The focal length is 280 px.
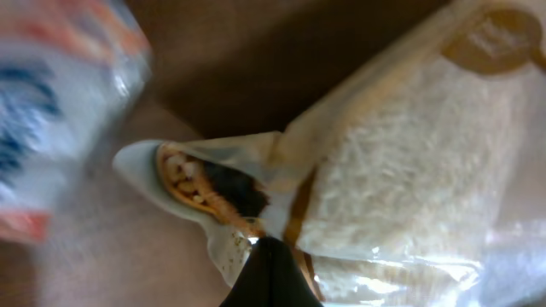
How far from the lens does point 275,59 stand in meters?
0.084

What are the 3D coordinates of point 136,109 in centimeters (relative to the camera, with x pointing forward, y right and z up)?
(7.9, -3.9, 1.3)

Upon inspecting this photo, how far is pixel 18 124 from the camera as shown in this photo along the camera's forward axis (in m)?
0.070

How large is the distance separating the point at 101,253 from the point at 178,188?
3.8 centimetres

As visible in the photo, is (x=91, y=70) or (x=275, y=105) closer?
(x=91, y=70)

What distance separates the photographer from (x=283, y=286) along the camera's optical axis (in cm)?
6.4

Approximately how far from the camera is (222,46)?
0.253ft

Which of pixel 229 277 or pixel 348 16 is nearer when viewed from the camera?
pixel 348 16

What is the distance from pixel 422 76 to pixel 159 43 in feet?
0.296

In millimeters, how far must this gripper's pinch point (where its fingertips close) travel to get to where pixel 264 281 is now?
29

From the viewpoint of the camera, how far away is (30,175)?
7.8 cm

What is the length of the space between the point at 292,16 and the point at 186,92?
37 mm

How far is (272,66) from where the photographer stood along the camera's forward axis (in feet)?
0.277

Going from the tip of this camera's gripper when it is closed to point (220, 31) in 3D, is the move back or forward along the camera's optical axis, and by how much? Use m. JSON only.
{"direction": "back", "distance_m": 0.020}

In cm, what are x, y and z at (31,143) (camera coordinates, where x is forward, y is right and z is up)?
(7.4, -6.5, 0.3)

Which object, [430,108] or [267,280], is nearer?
[267,280]

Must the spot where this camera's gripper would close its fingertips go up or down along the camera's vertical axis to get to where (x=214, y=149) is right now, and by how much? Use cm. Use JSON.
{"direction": "up", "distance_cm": 3.5}

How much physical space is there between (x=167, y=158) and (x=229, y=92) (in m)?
0.029

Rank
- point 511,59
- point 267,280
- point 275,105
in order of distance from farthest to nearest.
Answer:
1. point 511,59
2. point 275,105
3. point 267,280

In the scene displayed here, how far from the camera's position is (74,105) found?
7.3cm

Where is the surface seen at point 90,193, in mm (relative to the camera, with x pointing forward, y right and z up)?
(87, -58, -12)

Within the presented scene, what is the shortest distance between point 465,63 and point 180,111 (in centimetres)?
10.8

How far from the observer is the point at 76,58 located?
0.222 ft

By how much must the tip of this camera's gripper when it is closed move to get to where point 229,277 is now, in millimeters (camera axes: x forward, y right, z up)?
(19, -17, -18)

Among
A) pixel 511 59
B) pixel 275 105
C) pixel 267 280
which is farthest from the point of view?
pixel 511 59

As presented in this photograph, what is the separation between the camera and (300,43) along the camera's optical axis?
0.274ft

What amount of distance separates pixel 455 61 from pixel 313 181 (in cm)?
7.2
